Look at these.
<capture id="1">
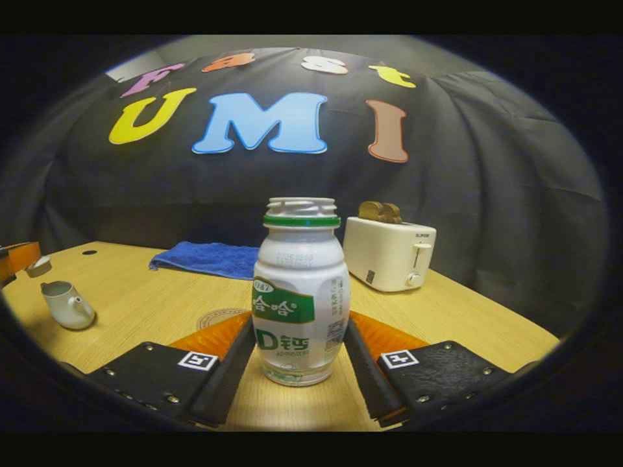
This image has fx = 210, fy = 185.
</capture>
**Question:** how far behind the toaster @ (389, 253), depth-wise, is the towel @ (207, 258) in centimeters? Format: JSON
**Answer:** {"value_cm": 6.0}

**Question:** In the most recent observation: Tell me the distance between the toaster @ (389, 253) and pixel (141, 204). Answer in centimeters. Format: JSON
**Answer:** {"value_cm": 67.5}

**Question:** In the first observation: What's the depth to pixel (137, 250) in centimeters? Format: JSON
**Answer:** {"value_cm": 47.7}

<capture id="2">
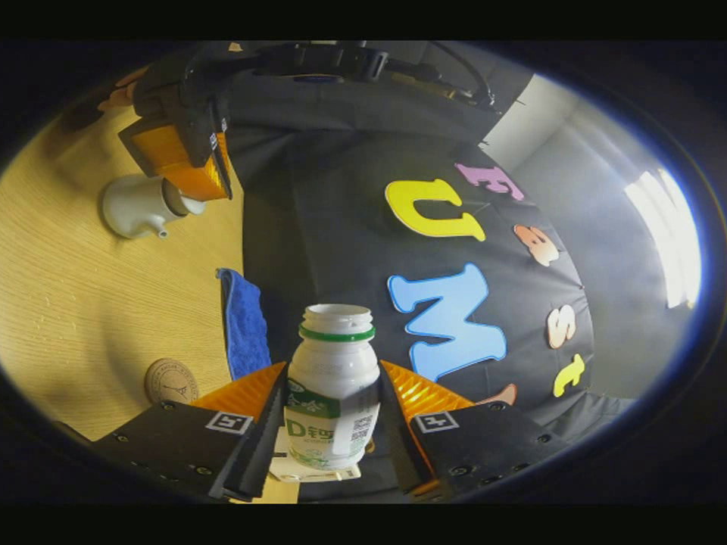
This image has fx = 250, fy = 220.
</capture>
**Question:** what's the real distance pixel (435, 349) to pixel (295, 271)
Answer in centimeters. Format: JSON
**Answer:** {"value_cm": 40.3}

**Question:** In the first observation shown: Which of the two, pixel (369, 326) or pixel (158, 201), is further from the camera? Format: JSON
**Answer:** {"value": "pixel (158, 201)"}

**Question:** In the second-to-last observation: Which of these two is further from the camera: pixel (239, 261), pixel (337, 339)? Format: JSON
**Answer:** {"value": "pixel (239, 261)"}

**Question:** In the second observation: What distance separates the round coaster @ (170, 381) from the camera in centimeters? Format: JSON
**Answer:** {"value_cm": 16.5}

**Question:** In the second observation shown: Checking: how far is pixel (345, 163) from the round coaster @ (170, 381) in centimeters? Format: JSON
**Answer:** {"value_cm": 86.6}

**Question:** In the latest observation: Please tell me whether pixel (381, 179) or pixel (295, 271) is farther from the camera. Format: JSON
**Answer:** {"value": "pixel (381, 179)"}

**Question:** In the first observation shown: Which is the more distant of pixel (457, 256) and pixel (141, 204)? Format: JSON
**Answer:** {"value": "pixel (457, 256)"}

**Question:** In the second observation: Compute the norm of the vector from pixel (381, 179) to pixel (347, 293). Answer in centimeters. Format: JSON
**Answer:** {"value_cm": 48.9}

